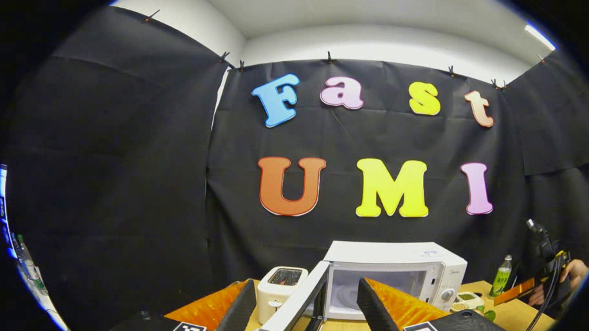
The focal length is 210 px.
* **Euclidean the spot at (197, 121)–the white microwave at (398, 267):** 101.8 cm
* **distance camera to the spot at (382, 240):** 77.0 cm
